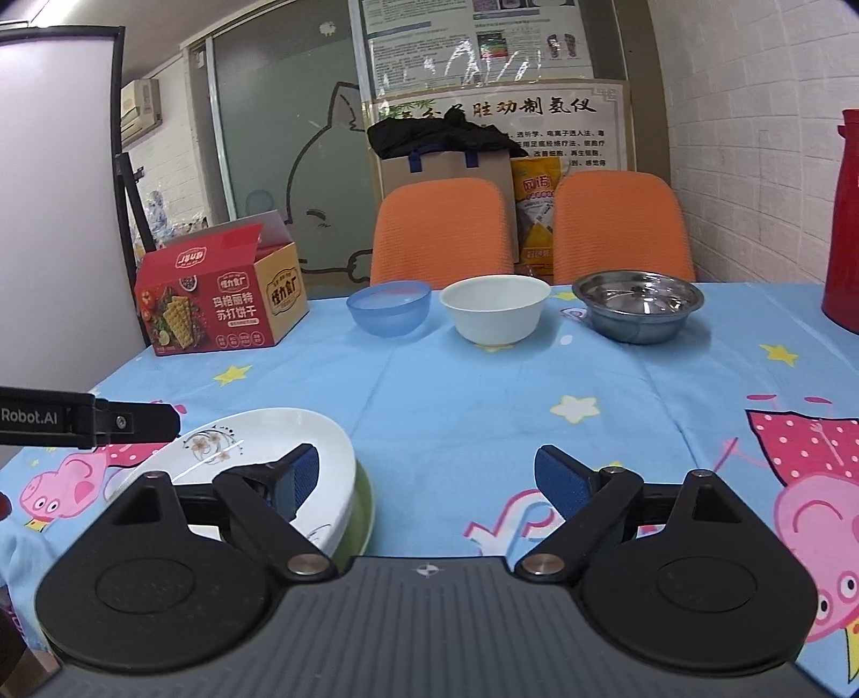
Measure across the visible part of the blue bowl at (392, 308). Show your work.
Physical size ≈ 8.3 cm
Opposite edges: (353, 318), (429, 301)
Size in the image = √((429 − 353)² + (318 − 301)²) = 78 px
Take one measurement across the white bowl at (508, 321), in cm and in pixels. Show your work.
Physical size ≈ 8.7 cm
Opposite edges: (448, 310), (541, 310)
Size in the image = 541 − 448 = 93 px
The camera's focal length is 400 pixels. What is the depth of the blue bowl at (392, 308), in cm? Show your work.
Distance from the camera = focal length × physical size / size in the image = 400 × 8.3 / 78 = 42.6 cm
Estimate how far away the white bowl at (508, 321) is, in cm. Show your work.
Distance from the camera = focal length × physical size / size in the image = 400 × 8.7 / 93 = 37.4 cm
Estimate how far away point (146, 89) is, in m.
1.272
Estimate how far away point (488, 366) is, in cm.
35.9
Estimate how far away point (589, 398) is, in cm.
29.1
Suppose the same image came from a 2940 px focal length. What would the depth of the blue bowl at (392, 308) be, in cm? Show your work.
Distance from the camera = focal length × physical size / size in the image = 2940 × 8.3 / 78 = 312.8 cm
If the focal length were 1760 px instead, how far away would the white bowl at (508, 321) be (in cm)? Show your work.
Distance from the camera = focal length × physical size / size in the image = 1760 × 8.7 / 93 = 164.6 cm
